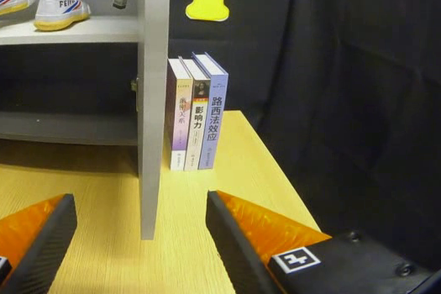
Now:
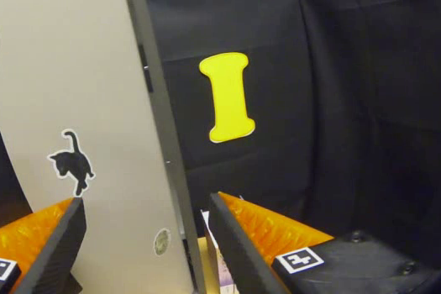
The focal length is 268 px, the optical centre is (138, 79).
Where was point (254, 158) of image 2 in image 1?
[224, 45]
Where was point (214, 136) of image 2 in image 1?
[190, 12]
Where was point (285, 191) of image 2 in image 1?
[244, 95]
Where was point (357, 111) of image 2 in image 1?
[326, 30]
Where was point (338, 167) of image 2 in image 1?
[299, 82]
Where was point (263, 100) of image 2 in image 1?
out of view
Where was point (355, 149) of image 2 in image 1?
[319, 67]
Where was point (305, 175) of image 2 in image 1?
[266, 86]
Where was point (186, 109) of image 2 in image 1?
out of view
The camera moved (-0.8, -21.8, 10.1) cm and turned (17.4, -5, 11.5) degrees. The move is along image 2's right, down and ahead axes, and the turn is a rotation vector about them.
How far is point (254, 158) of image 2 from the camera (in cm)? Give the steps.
Same point in image 1: (224, 45)
Lens distortion: too large to triangulate
Depth ~ 80.5 cm
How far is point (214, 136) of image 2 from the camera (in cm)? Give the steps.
Same point in image 1: (190, 12)
Lens distortion: too large to triangulate
Depth ~ 78.3 cm
